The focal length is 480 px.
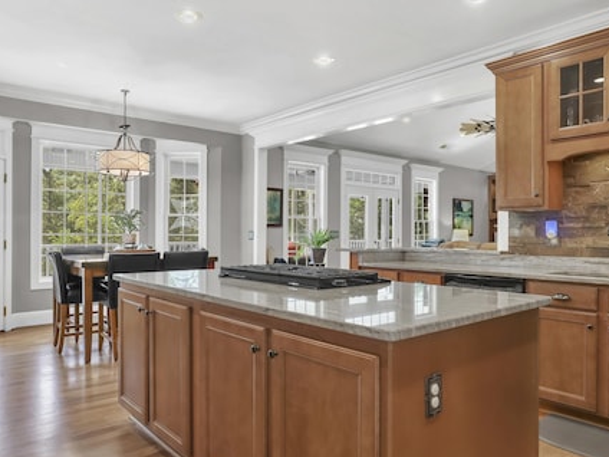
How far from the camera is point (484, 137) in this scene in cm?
904

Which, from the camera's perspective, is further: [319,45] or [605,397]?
[319,45]

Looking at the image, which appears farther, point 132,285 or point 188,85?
point 188,85

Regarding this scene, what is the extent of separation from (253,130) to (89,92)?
214 cm

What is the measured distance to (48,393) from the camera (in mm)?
3350

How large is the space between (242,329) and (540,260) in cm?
270

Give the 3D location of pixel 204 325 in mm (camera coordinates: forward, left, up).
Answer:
(2035, 426, -417)

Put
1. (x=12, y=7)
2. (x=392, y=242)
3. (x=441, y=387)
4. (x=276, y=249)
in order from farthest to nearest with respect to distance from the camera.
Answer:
(x=392, y=242), (x=276, y=249), (x=12, y=7), (x=441, y=387)

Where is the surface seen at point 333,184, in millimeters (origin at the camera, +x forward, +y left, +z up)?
(8122, -503, 732)

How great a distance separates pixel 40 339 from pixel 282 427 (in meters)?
4.38

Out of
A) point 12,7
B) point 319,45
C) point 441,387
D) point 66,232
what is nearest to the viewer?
point 441,387

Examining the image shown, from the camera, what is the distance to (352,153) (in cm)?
829

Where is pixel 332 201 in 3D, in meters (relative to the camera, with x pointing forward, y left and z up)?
(8.08, -0.48, 0.44)

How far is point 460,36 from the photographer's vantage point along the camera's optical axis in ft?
12.5

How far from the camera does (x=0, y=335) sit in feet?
17.3

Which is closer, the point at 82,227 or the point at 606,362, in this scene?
the point at 606,362

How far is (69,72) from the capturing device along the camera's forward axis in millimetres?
4710

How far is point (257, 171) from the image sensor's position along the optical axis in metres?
6.69

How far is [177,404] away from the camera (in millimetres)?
2231

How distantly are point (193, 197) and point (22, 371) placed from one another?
11.3ft

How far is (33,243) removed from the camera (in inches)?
229

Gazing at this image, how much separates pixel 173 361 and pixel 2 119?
4.51 meters

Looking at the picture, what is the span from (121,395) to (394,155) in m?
7.26
